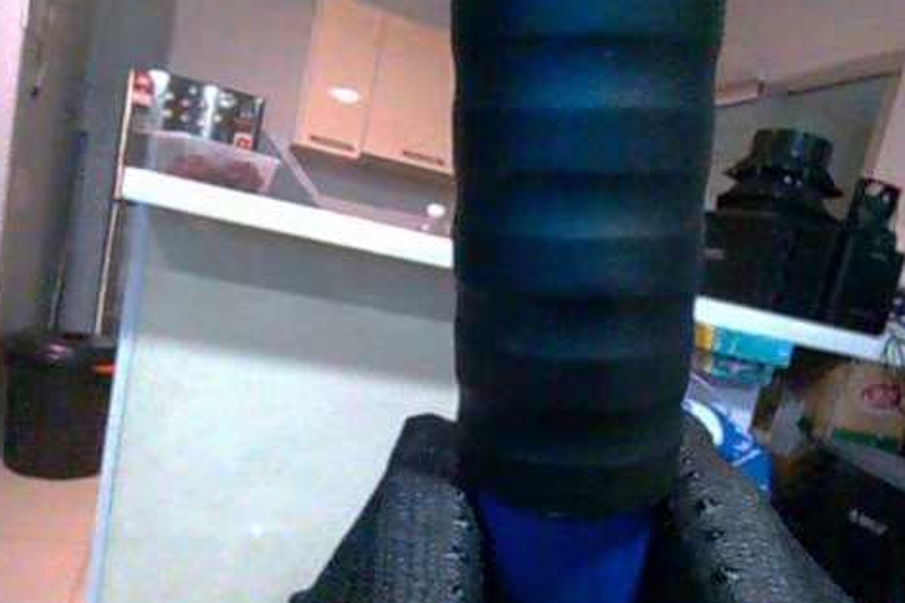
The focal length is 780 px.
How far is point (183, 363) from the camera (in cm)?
105.0
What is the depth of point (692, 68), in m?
0.066
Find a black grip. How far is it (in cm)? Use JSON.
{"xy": [587, 27], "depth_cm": 6.1}
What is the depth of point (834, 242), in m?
1.187
